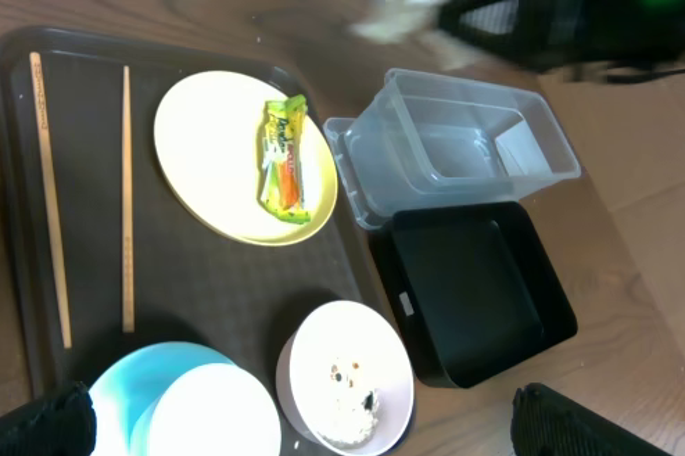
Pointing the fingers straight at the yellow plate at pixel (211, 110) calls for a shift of 9 cm left and 0 cm up.
